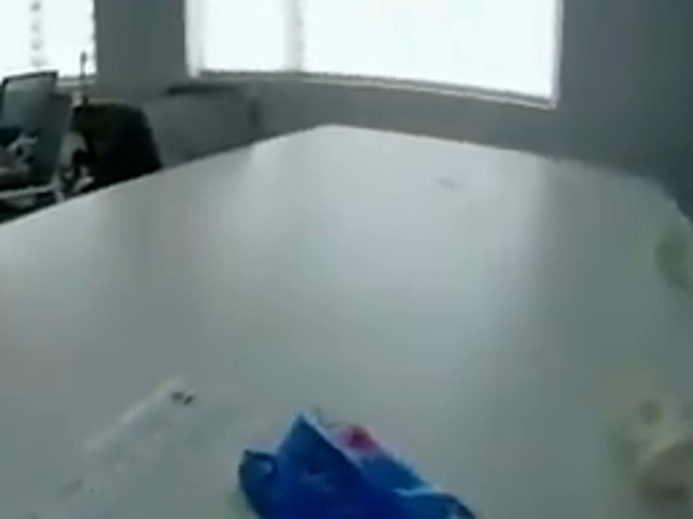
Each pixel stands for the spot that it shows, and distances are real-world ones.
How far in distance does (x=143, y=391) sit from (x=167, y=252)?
0.946 feet

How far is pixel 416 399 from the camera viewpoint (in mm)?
423

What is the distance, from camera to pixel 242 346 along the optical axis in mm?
484

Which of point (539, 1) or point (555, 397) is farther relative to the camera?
point (539, 1)

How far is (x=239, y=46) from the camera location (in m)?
2.41

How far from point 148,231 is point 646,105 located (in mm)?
1794

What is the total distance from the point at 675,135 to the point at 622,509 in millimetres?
1885

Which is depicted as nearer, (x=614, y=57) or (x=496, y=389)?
(x=496, y=389)

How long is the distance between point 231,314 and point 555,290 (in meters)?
0.36

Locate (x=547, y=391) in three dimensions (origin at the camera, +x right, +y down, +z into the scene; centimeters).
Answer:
(16.6, 10.4, 43.5)

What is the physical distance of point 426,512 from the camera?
28.4cm

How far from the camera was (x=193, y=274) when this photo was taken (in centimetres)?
61.9

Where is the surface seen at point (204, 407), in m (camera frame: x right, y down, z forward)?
(-0.104, 0.110, 0.402)

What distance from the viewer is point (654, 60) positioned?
172.8cm

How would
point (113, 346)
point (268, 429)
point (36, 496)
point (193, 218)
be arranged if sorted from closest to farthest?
point (36, 496) → point (268, 429) → point (113, 346) → point (193, 218)

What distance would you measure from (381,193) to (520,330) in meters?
0.45

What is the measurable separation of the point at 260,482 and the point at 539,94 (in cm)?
196.7

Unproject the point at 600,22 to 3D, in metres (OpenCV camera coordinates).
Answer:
(0.927, -0.853, 1.768)

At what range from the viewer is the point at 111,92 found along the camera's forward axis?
2.69 meters

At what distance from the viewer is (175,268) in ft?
2.07

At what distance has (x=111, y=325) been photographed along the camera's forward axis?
1.678 feet

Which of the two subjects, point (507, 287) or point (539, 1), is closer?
point (507, 287)

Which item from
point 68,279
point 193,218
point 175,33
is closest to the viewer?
point 68,279
